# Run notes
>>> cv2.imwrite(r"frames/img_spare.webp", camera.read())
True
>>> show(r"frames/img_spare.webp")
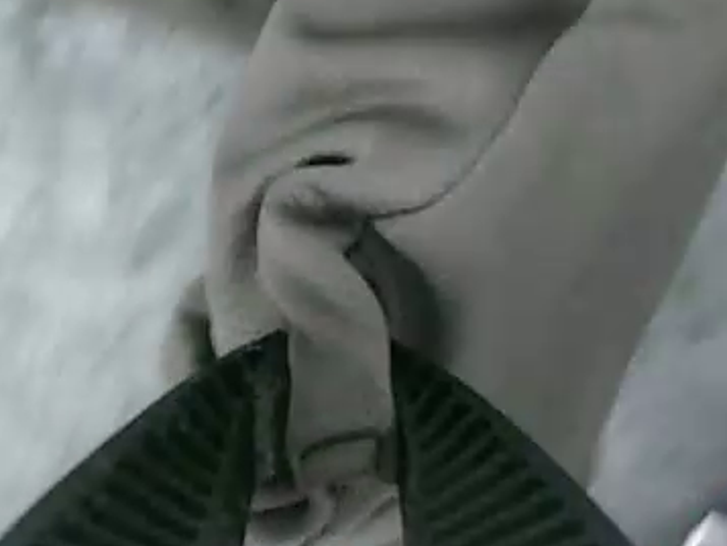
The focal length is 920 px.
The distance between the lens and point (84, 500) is 9.7 cm.
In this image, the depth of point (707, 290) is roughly 18.4 cm.
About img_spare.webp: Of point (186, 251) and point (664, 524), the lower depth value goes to point (186, 251).
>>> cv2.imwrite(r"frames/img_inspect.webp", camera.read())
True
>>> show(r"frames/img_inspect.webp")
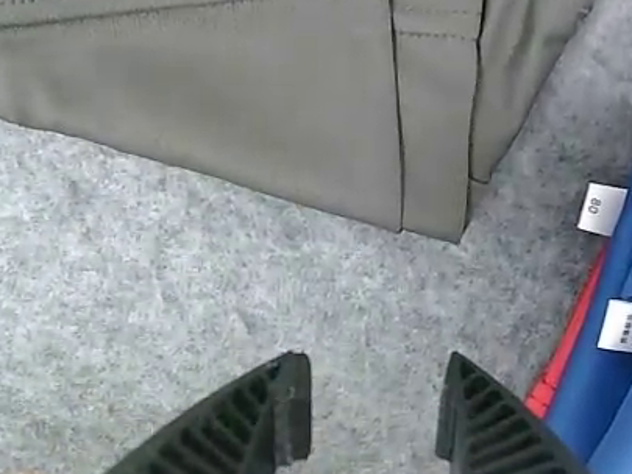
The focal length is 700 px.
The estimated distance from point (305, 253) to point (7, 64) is 9.8 cm.
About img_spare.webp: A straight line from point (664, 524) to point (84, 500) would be 14.5 cm long.
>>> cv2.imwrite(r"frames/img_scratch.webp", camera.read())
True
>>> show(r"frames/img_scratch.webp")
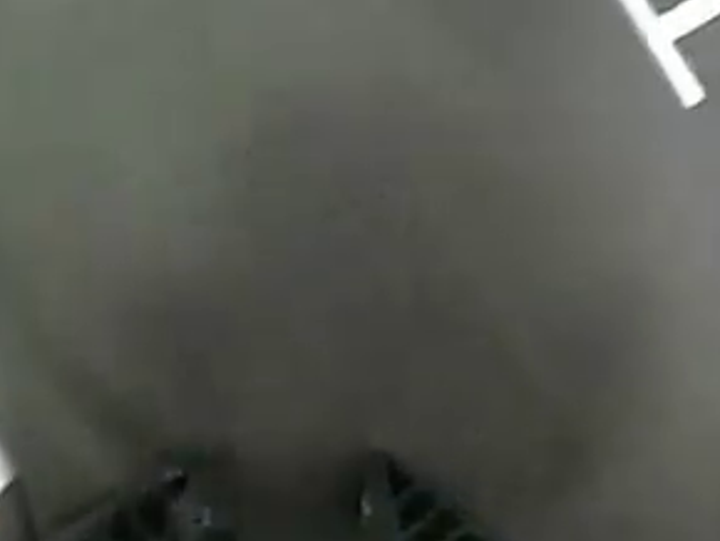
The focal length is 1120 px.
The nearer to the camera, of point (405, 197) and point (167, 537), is point (167, 537).
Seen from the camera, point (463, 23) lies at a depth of 14.7 cm.
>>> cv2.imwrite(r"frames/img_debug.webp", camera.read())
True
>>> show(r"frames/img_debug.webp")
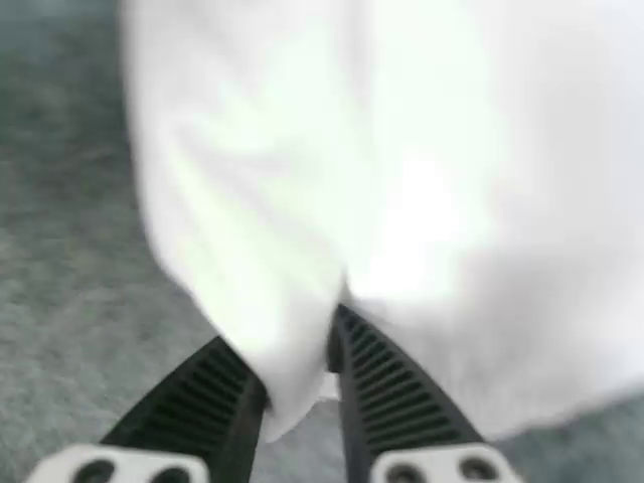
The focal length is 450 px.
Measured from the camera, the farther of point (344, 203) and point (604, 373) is point (604, 373).
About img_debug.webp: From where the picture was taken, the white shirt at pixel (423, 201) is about 11.6 cm away.
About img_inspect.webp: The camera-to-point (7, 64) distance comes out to 20.2 cm.
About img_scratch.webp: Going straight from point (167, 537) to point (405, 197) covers 5.4 cm.
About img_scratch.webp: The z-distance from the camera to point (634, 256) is 14.5 cm.
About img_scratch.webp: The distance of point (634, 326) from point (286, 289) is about 4.5 cm.
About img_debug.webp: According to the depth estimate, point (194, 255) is 11.8 cm from the camera.
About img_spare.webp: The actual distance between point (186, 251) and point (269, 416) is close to 5.8 cm.
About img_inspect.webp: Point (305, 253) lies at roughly 21.8 cm from the camera.
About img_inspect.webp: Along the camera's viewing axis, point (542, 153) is 21.1 cm out.
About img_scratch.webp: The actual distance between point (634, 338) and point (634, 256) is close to 1.0 cm.
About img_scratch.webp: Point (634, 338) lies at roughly 14.4 cm from the camera.
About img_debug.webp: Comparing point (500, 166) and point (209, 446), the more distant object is point (500, 166).
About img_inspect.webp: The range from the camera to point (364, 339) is 22.6 cm.
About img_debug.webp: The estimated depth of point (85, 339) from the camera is 13.1 cm.
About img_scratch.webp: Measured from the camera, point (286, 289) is 14.5 cm away.
